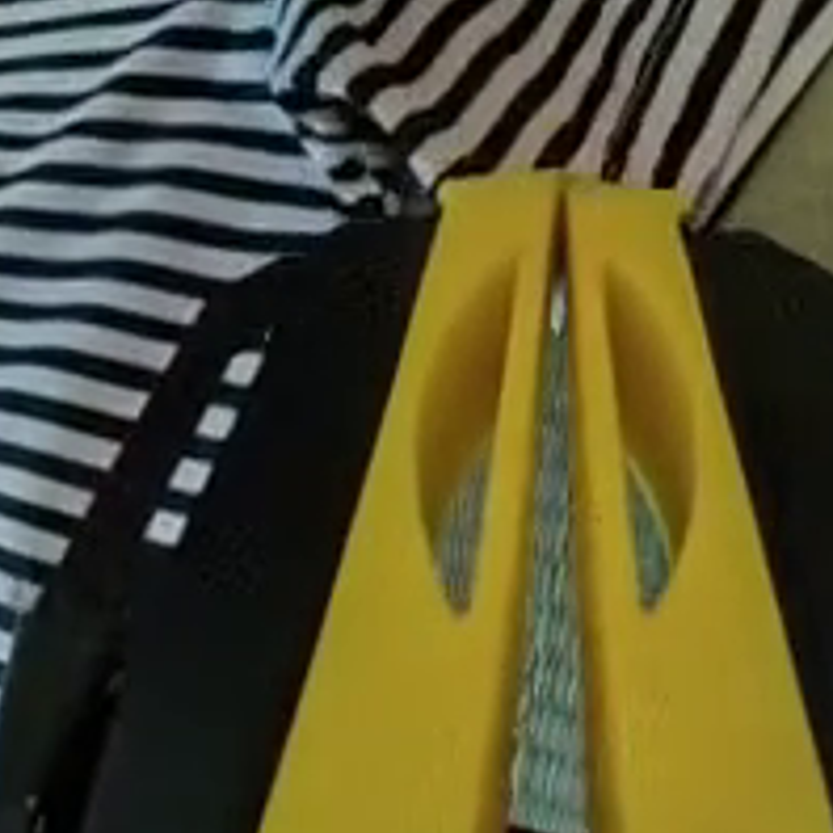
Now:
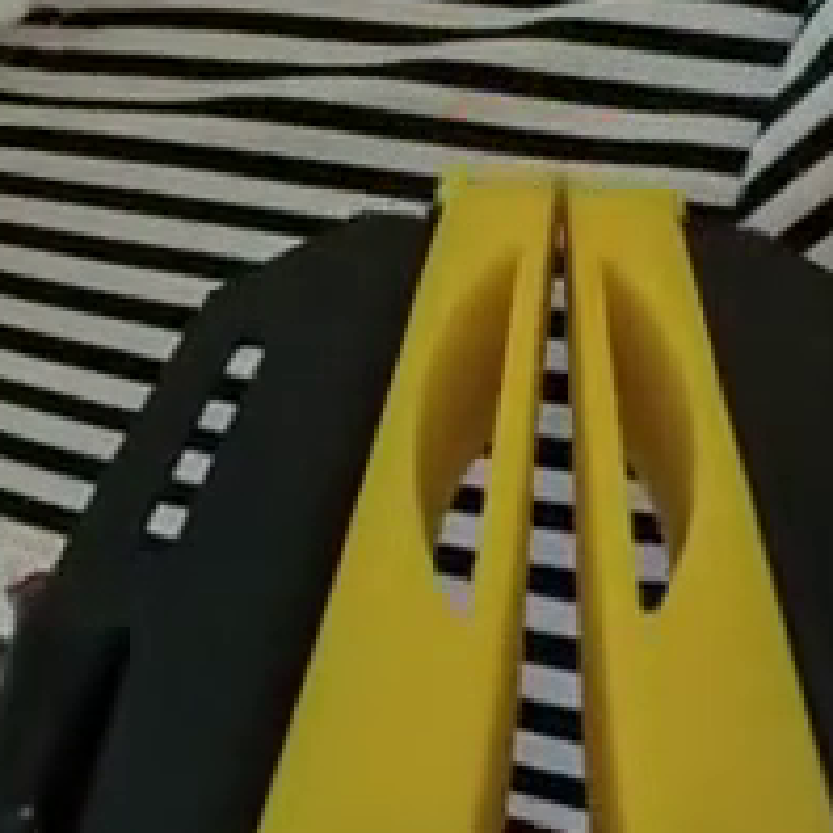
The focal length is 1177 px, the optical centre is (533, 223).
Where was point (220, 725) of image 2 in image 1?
on the gripper
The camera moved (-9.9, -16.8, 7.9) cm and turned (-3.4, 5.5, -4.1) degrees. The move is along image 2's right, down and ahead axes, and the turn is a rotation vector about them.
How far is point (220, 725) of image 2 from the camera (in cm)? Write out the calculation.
In image 1: it moves with the camera, so can't triangulate
Estimated depth ≈ 6.7 cm
